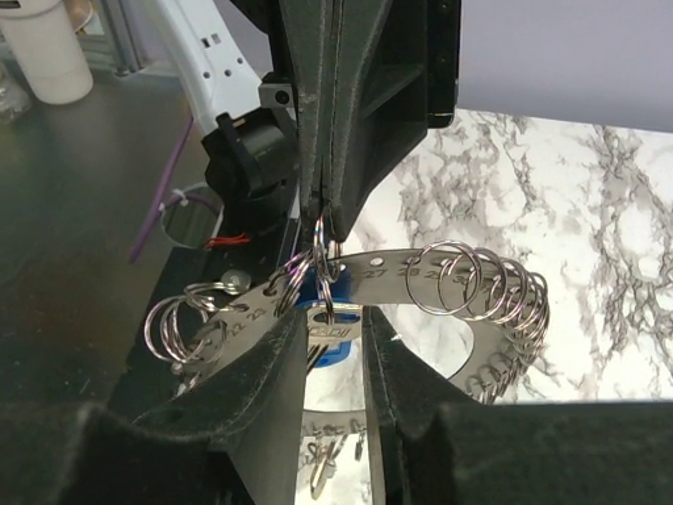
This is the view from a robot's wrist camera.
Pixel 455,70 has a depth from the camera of 18.8 centimetres.
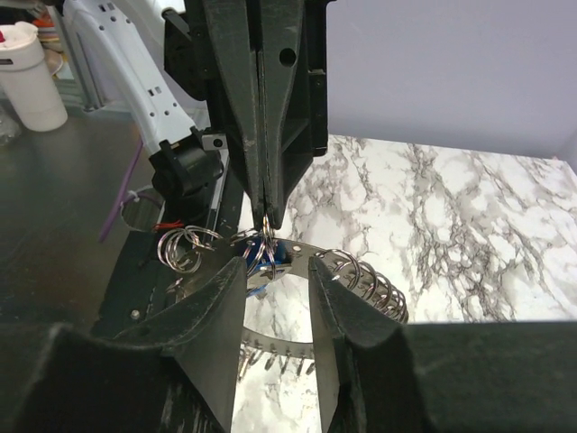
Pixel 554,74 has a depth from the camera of 68.4 centimetres.
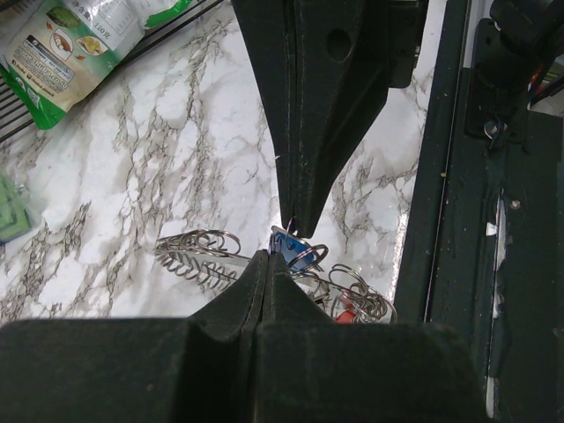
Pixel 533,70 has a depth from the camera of 40.0 centimetres.
